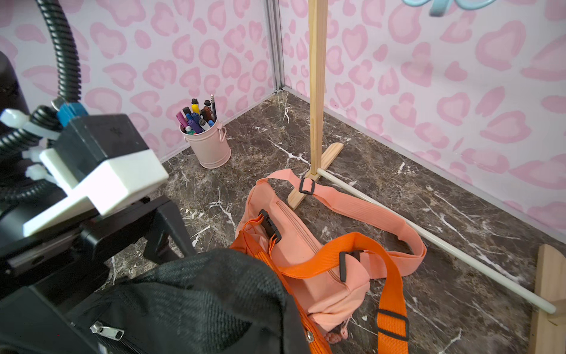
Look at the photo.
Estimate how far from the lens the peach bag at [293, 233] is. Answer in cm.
39.6 centimeters
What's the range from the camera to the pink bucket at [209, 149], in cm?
50.2 centimeters
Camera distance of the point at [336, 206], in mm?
431 millimeters
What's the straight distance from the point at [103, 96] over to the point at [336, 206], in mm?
607 millimeters
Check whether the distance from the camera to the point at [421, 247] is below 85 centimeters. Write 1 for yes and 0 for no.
1
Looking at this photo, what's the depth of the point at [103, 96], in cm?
48.4 centimeters
